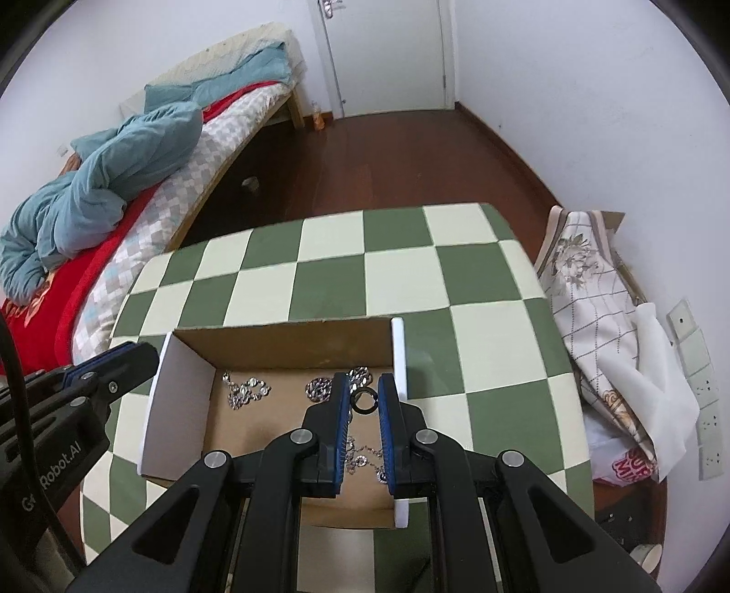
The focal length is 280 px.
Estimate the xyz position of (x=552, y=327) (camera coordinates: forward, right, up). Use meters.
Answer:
(0.220, 0.177, -0.016)

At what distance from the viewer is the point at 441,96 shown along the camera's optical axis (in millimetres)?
1623

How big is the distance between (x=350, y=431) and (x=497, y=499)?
0.154 meters

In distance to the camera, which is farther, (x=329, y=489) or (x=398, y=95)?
(x=398, y=95)

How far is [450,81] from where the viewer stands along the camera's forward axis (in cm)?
150.5

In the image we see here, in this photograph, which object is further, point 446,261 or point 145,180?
point 145,180

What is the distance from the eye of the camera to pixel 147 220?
452 millimetres

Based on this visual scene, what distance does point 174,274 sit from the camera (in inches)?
13.35

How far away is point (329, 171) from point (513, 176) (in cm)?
92.3

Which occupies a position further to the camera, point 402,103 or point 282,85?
point 402,103

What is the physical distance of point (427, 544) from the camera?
5.62 inches

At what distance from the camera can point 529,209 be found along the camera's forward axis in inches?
38.27

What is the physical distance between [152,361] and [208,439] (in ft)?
0.416

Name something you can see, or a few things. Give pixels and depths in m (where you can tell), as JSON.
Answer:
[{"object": "white side wall", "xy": [398, 361], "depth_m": 0.151}, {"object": "wooden floor", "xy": [388, 160], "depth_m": 1.290}, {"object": "small dark ring", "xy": [364, 400]}]

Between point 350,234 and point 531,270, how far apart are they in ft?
0.683

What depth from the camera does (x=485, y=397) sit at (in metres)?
0.198

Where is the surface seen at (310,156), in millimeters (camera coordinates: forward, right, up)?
(1438, -304, 888)

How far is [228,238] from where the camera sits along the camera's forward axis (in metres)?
0.358
